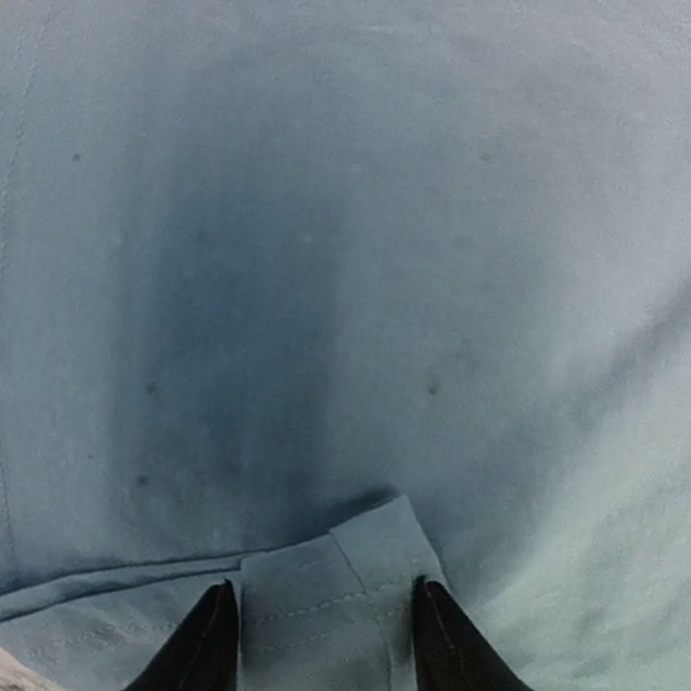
What's the distance from the claw tips to the cloth located at x=339, y=301?
The gap is 2.5 inches.
